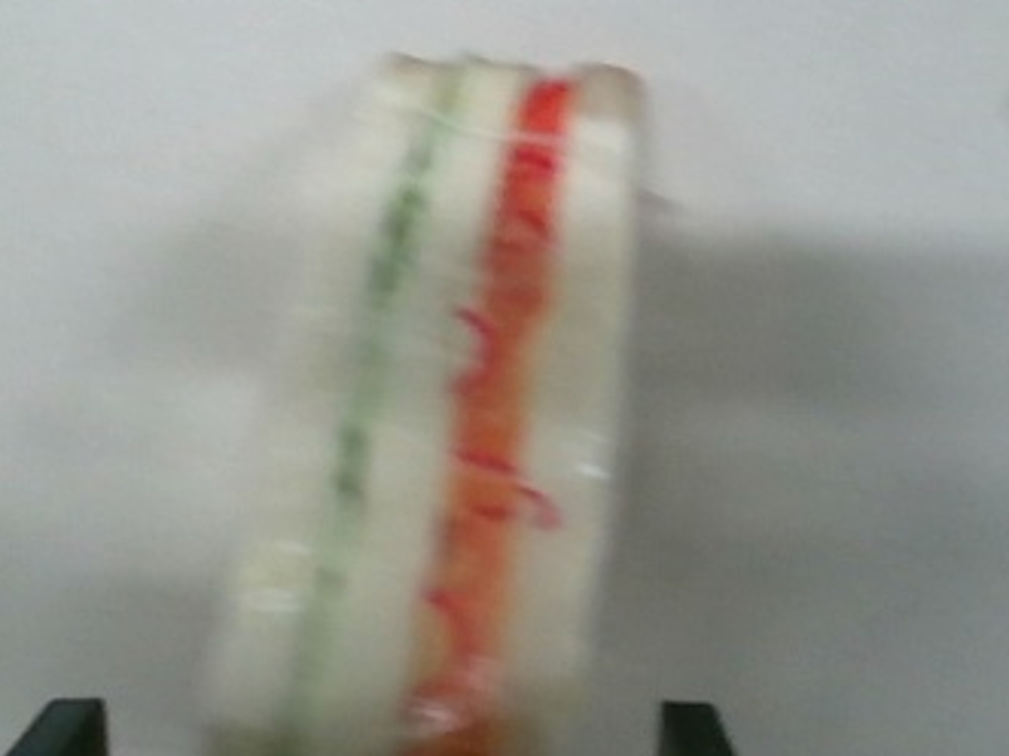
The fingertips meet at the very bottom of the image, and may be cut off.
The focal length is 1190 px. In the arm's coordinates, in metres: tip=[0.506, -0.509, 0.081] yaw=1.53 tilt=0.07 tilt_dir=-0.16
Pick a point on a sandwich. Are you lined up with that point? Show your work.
Sandwich: pixel (425, 589)
Where the gripper would land: (390, 739)
Offset right in the image ≈ 0.005 m
Offset up in the image ≈ 0.022 m
Image right, in the arm's axes = (cos(yaw), sin(yaw)) = (cos(1.53), sin(1.53)) = (0.041, 0.999)
Image up, in the arm's axes = (-sin(yaw), cos(yaw)) = (-0.999, 0.041)
Move = offset right × image right + offset up × image up = 0.005 × (0.041, 0.999) + 0.022 × (-0.999, 0.041) = (-0.022, 0.006) m
New position = tip + move = (0.506, -0.509) + (-0.022, 0.006) = (0.484, -0.503) m
Distance to move = √((-0.022)² + 0.006²) = 0.023 m
Lined up (within 0.02 m)? 0.023 ≥ 0.02, so no
